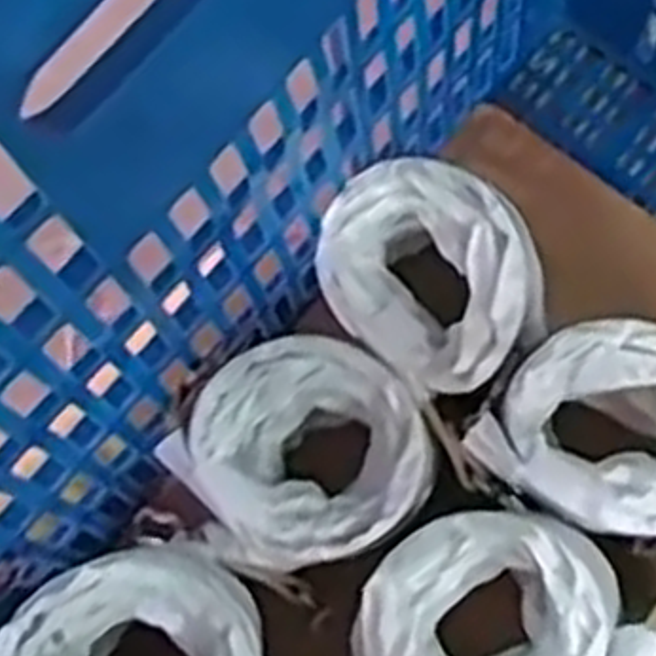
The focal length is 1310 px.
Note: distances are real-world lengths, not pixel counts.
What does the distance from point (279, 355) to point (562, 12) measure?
0.27m

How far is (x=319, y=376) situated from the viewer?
550 millimetres

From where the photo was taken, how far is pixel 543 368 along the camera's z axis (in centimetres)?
53.8

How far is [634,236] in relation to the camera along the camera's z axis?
66.0 centimetres

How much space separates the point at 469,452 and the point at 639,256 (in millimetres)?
172

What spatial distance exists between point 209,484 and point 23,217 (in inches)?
8.16

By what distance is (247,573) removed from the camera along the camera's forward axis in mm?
597

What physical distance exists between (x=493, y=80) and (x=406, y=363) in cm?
18.8

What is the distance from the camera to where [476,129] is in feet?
2.22

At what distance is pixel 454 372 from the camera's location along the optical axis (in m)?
0.56

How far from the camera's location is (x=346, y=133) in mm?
548

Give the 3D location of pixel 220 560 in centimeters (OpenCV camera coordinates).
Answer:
(-4.6, 10.2, 59.4)

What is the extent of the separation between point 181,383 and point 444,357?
113mm

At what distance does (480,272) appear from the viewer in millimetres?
560

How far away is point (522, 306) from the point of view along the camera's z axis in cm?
54.8

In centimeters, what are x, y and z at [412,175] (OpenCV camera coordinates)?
(3.6, -6.6, 56.1)

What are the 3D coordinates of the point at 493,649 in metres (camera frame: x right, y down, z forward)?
(0.075, 0.145, 0.594)
